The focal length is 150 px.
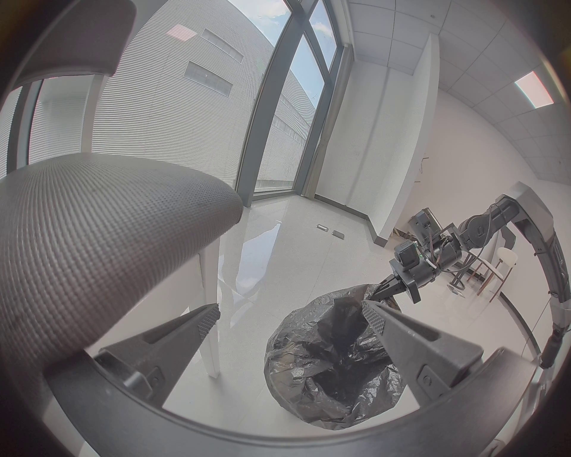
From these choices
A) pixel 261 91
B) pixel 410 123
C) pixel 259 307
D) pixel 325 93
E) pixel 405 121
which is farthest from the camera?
pixel 325 93

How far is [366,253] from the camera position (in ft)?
4.029

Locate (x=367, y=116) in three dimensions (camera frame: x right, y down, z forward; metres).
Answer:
(1.409, -1.927, 2.071)

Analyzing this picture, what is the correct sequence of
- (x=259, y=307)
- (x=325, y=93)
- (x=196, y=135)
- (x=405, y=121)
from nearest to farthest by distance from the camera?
(x=259, y=307)
(x=196, y=135)
(x=405, y=121)
(x=325, y=93)

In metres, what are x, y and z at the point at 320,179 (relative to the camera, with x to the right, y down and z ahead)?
(0.652, -0.910, 2.703)

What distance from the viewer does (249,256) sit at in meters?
0.759

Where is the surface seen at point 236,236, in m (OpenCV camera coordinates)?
(-0.283, 0.046, 0.884)

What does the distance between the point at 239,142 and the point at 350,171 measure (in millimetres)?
2044

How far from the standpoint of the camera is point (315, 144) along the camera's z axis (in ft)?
7.612

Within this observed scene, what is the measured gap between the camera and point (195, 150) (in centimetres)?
83.5

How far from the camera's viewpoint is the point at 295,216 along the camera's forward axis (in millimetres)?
1550

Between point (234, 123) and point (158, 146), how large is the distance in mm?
618

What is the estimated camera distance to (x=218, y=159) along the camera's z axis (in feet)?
3.437

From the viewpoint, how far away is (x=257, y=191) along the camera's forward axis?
171.7 centimetres

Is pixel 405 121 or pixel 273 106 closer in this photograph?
pixel 273 106

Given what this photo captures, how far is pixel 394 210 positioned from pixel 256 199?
1463 mm

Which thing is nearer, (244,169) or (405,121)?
(244,169)

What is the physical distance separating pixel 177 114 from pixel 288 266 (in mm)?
1042

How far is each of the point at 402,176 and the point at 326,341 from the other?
5.908 feet

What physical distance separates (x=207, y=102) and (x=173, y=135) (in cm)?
31.2

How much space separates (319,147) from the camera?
233.8 centimetres

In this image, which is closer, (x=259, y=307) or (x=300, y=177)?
(x=259, y=307)

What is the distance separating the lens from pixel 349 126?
2.235m
